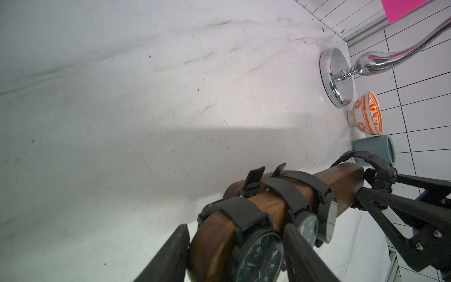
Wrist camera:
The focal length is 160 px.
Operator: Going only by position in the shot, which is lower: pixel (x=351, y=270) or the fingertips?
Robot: Pixel (x=351, y=270).
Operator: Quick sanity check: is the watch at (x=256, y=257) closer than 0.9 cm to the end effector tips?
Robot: No.
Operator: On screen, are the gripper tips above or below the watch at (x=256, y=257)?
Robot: Above.
